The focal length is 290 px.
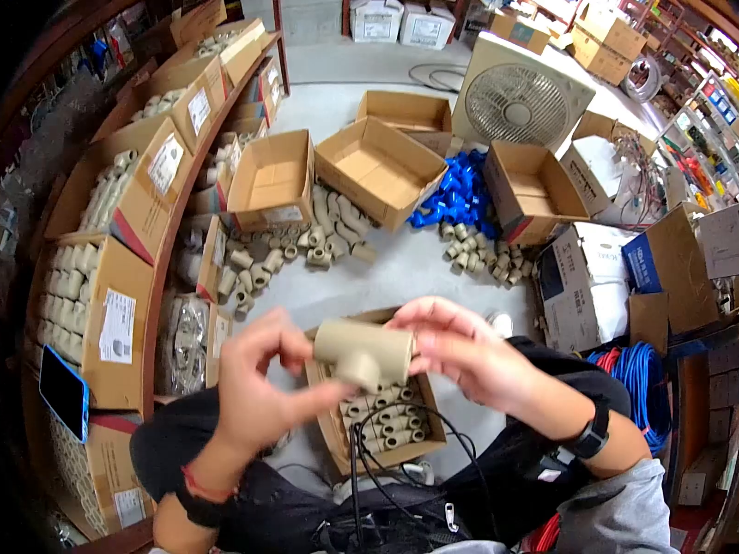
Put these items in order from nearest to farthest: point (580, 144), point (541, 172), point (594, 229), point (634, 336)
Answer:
1. point (634, 336)
2. point (594, 229)
3. point (580, 144)
4. point (541, 172)

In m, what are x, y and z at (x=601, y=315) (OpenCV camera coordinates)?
(0.495, 0.081, 0.455)

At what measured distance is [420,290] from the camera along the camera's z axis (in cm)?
70.1

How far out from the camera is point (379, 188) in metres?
0.699

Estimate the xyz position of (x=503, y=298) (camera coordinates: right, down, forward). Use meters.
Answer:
(0.362, 0.058, 0.706)

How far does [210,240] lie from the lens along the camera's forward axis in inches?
24.07

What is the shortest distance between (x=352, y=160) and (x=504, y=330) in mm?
593

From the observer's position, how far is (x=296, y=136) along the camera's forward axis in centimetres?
73.2

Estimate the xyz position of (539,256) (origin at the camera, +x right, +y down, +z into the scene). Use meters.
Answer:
(0.463, -0.060, 0.679)

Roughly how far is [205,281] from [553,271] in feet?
2.818

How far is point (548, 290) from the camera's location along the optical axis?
0.636m

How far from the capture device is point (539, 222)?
1.939 feet

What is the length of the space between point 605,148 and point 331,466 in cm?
108.7

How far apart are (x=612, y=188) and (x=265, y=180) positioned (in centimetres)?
96.9

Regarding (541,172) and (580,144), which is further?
(541,172)

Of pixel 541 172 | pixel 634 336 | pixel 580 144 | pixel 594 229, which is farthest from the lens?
pixel 541 172

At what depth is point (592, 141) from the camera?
566 millimetres

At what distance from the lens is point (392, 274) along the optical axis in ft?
2.350

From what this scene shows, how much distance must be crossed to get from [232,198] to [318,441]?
0.600 metres

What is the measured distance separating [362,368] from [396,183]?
62.7 centimetres

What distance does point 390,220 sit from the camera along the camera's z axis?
622mm
